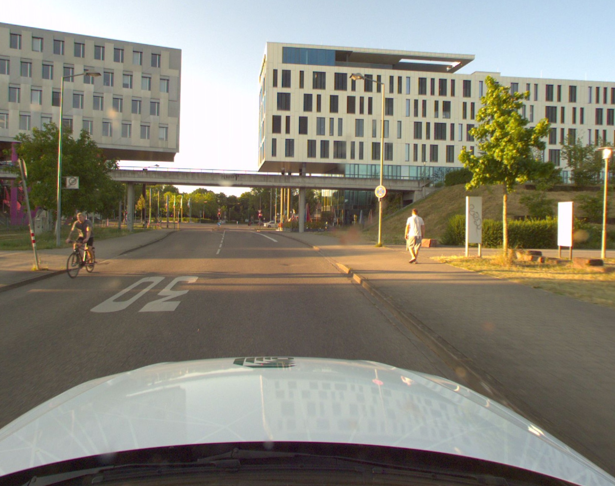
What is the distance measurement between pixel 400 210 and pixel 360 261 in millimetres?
31624

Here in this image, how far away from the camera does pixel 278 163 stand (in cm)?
5670

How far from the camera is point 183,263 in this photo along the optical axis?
12.8 meters

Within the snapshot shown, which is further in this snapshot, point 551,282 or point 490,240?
point 490,240

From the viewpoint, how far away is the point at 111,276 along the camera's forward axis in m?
9.65

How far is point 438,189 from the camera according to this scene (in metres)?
44.4

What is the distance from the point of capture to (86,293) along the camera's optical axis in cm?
736

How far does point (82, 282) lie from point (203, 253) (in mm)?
8228

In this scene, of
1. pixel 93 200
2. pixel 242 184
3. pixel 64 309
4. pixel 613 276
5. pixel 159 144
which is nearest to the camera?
pixel 64 309

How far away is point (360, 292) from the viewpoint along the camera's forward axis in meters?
7.97

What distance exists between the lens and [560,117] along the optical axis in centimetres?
6436

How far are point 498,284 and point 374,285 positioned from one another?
105 inches

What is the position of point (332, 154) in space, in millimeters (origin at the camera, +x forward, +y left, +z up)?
(56481, -3510, 13435)

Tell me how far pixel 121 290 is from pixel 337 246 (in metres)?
13.0

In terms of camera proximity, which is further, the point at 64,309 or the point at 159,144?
the point at 159,144

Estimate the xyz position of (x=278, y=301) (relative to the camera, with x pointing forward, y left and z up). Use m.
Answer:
(6.85, 0.56, -1.06)

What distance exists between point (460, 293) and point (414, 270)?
3.29 meters

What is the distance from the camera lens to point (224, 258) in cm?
1463

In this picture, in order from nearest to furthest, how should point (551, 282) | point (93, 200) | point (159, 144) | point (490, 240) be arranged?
point (551, 282) → point (490, 240) → point (93, 200) → point (159, 144)

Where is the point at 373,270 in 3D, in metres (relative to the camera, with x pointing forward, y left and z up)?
(10.41, -1.71, -0.72)

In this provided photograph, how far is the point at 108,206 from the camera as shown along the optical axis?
3069 cm

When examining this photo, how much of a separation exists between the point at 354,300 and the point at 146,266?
7.92 metres

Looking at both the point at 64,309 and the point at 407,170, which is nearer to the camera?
the point at 64,309
